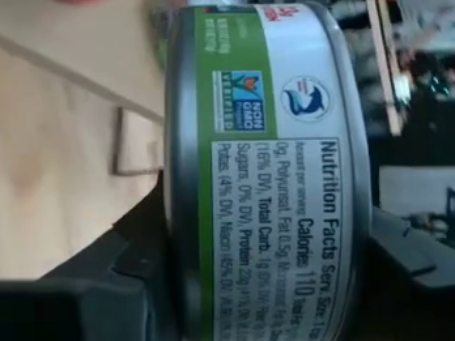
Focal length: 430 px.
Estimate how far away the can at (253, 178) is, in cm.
7.5
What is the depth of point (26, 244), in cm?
33.4
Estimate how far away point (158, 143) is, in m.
0.513
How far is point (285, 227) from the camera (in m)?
0.071
